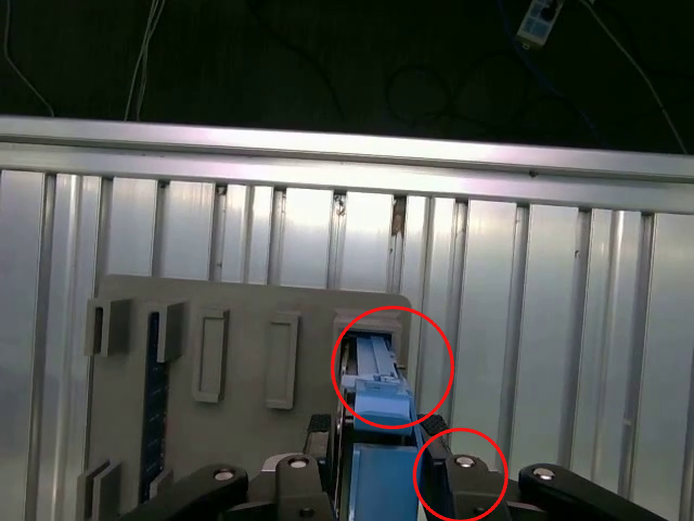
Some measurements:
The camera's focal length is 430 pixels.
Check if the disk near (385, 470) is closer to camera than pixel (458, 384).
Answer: yes
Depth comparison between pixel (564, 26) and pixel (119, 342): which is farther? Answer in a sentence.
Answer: Pixel (564, 26) is farther.
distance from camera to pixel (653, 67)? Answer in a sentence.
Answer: I'd say 1.075 m.
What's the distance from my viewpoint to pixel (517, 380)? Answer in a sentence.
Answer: It's roughly 0.281 m from the lens.
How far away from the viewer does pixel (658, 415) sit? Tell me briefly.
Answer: 0.276 m, roughly.
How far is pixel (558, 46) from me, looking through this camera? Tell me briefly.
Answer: Maybe 1.084 m.
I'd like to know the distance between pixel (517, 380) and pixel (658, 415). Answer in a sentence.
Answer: I'd say 0.094 m.
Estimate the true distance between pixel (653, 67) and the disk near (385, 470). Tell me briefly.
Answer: Roughly 1.345 m.
